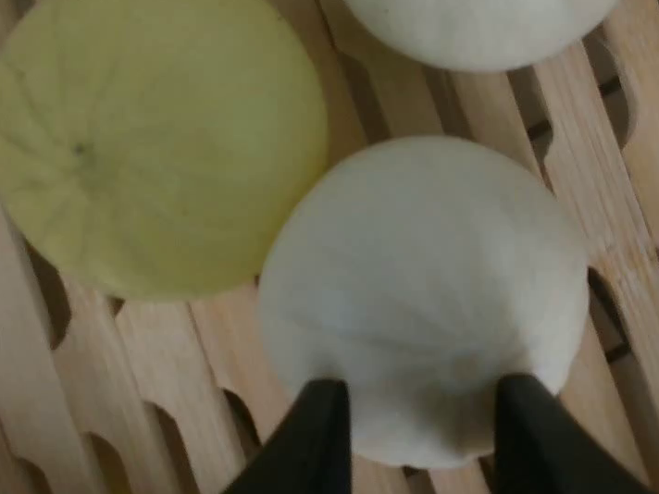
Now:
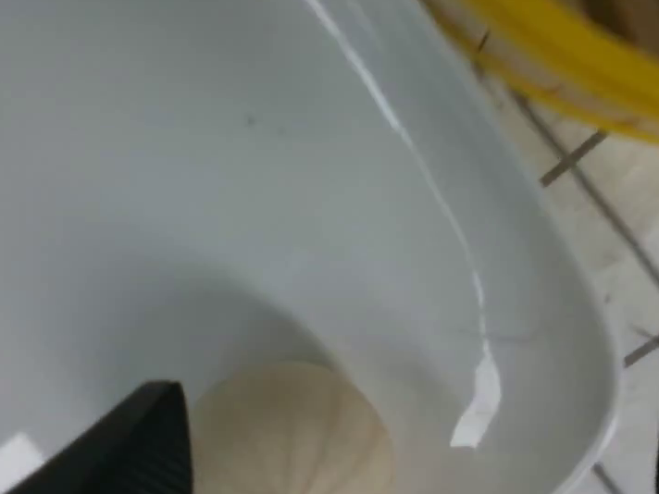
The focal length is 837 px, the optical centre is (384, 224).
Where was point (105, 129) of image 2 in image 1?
out of view
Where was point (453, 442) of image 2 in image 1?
out of view
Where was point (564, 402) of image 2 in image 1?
out of view
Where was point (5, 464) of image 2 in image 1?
out of view
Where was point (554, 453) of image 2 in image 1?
out of view
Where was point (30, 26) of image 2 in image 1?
out of view
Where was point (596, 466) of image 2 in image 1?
out of view
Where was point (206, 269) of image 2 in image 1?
out of view
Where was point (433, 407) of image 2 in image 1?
out of view
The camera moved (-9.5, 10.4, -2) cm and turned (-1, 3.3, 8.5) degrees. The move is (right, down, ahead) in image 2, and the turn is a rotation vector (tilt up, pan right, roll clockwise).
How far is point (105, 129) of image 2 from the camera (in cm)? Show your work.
Match in image 1: out of view, so can't triangulate
Estimated depth ≈ 21.6 cm
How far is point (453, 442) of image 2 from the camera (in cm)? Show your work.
Match in image 1: out of view, so can't triangulate
Estimated depth ≈ 21.5 cm
